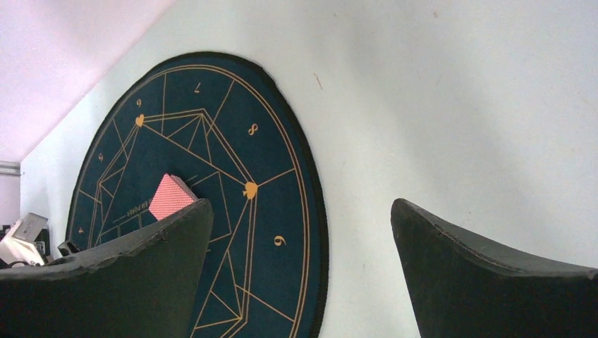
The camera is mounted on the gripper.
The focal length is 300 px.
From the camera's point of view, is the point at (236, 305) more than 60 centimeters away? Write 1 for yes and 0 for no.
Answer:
0
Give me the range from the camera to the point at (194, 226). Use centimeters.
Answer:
About 12.6 centimeters.
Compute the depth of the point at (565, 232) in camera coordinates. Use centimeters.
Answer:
About 22.8 centimeters.
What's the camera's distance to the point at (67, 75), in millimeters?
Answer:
About 618 millimeters.
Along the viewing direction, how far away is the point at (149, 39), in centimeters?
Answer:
About 56.9 centimeters.
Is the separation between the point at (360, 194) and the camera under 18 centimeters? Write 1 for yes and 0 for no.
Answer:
0
